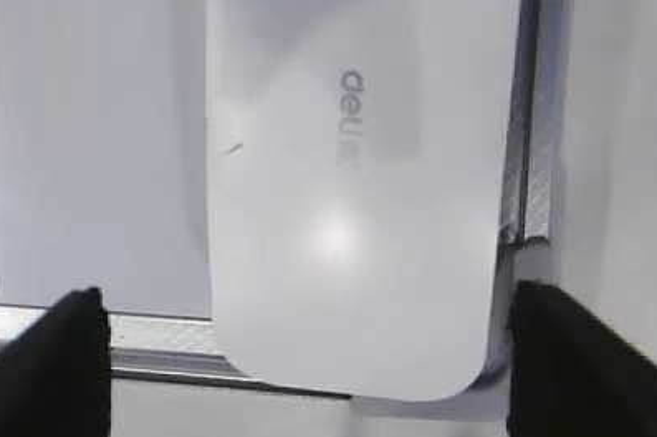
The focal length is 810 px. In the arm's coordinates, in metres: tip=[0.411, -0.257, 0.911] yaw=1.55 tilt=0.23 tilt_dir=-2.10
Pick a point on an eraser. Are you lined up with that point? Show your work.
Eraser: at (361, 100)
Where the gripper would land: (348, 214)
Offset right in the picture ~ 0.002 m
Offset up in the picture ~ 0.024 m
Picture right, in the arm's axes = (cos(yaw), sin(yaw)) = (cos(1.55), sin(1.55)) = (0.021, 1.000)
Picture up, in the arm's axes = (-sin(yaw), cos(yaw)) = (-1.000, 0.021)
Move = offset right * picture right + offset up * picture up = 0.002 * (0.021, 1.000) + 0.024 * (-1.000, 0.021) = (-0.024, 0.003) m
Target = tip + move = (0.411, -0.257) + (-0.024, 0.003) = (0.387, -0.254) m
Length of the move = sqrt((-0.024)**2 + 0.003**2) = 0.024 m
Lined up (within 0.02 m)? 0.024 >= 0.02, so no
